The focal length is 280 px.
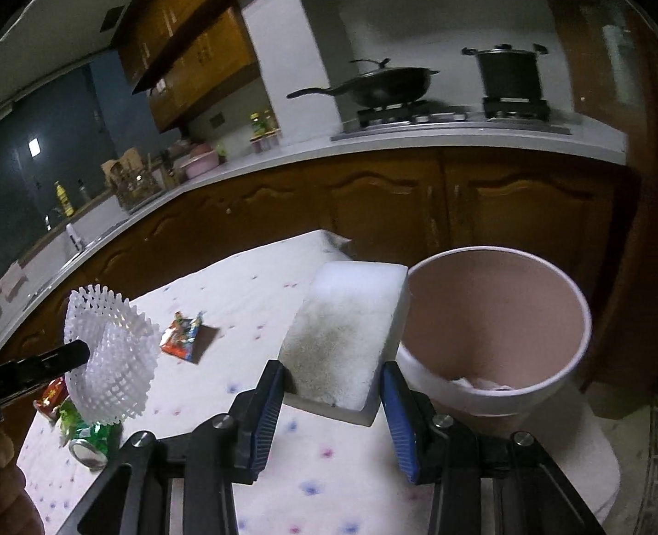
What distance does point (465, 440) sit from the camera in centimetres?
6.2

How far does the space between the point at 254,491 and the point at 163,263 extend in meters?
1.465

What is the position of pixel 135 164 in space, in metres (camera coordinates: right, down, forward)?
(-1.226, -0.689, 1.417)

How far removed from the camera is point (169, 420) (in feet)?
0.762

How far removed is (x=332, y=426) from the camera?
7.67 inches

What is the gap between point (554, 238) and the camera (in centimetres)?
53.2

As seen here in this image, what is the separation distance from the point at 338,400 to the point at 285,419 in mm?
139

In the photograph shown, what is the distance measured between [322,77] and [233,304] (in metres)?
0.984

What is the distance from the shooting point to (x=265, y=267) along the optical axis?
1.457ft

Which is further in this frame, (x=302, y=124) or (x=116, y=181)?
(x=116, y=181)

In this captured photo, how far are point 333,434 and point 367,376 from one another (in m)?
0.119

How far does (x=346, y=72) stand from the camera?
3.266ft

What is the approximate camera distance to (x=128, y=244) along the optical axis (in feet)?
3.932

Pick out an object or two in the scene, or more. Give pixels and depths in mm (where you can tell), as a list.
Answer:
- white sponge block (347, 333): 121 mm
- pot (510, 73)
- wok (379, 87): 783 mm

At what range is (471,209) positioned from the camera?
2.115 ft

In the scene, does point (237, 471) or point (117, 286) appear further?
point (117, 286)

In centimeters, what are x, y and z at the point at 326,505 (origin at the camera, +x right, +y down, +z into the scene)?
(-0.2, 15.6, 13.9)

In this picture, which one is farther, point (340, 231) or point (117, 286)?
point (117, 286)
